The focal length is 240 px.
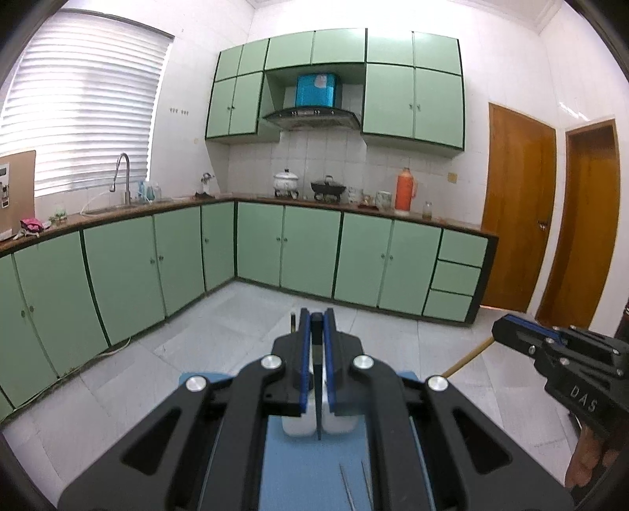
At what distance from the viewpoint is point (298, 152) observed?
7.595 ft

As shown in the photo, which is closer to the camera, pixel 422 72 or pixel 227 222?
pixel 422 72

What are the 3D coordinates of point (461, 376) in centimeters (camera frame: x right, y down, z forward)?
(89.5, 73.3, 116.0)

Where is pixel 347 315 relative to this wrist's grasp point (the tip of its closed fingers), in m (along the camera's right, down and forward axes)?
(0.243, 0.417, 1.710)

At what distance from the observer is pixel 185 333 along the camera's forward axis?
4.492ft

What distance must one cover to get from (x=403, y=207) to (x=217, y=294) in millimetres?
1673

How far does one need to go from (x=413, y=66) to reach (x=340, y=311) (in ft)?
6.89

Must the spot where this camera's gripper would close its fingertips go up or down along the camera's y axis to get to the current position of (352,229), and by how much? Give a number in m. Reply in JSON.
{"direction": "up", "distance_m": 0.247}

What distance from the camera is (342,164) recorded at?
221.2cm

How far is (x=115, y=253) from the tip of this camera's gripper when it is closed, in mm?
1398

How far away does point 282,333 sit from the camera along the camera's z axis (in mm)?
1549

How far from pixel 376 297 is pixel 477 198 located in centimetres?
136.6

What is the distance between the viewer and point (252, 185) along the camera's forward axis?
2.57m

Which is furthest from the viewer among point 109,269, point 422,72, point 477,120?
point 477,120

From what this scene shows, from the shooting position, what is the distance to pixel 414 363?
1318 mm

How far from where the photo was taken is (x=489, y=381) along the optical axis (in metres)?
1.07

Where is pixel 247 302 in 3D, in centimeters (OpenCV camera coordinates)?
(-56.2, 36.2, 188.7)

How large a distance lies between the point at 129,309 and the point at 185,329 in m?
0.43

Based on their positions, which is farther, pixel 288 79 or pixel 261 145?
pixel 261 145

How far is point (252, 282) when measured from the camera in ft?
7.44

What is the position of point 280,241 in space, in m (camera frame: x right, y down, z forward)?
(-0.302, -0.133, 2.002)

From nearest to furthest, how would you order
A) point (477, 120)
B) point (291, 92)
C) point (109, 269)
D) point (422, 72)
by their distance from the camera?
point (109, 269), point (422, 72), point (477, 120), point (291, 92)

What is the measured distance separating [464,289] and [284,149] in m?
2.17

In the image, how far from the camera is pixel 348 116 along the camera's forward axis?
1640mm

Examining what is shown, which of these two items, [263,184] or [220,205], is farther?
[263,184]

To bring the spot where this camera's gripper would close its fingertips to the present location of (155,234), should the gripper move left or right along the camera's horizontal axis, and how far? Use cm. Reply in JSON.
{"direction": "left", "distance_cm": 99.3}

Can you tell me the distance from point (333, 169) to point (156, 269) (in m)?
1.79
